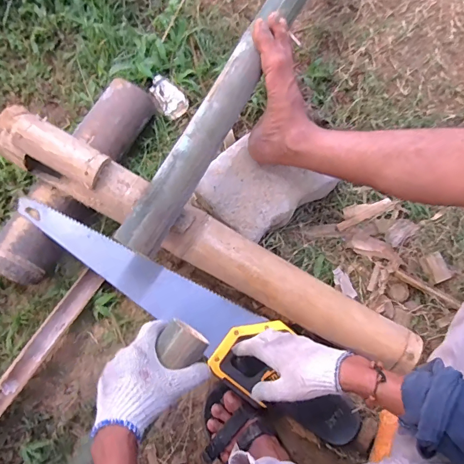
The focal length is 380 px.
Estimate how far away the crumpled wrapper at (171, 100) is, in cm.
83.6
